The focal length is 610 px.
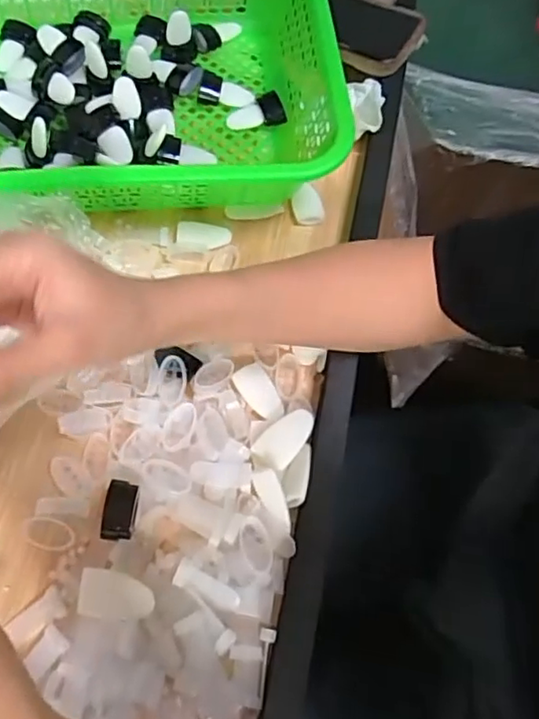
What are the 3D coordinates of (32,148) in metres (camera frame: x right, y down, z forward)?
(-0.193, -0.172, 0.456)

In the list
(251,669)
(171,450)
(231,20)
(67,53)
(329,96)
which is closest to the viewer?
(251,669)

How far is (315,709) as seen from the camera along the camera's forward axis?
471 millimetres

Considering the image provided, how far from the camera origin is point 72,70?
0.493 m

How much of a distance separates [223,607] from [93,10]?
1.702ft

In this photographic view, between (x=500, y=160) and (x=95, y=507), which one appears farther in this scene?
(x=500, y=160)

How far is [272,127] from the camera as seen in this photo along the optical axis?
510 millimetres

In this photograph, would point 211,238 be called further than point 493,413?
No

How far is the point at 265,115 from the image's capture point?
0.506 m

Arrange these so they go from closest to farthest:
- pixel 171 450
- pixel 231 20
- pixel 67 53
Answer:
pixel 171 450 < pixel 67 53 < pixel 231 20

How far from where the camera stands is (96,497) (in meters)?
0.385

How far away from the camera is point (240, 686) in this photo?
358 mm

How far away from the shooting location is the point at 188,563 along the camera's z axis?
1.221 feet

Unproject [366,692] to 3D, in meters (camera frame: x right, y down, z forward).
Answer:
(0.063, 0.228, 0.471)

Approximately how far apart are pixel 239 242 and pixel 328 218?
0.079 m

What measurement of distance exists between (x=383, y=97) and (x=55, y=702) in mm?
496

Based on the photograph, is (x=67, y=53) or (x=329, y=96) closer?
(x=329, y=96)

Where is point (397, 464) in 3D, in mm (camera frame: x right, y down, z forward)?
(97, 78, 511)

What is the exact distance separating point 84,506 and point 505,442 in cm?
31.9

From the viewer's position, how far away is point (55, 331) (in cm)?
25.2

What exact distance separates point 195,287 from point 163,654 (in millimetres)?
206

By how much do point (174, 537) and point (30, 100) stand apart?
1.229 ft

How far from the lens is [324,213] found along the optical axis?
19.48 inches
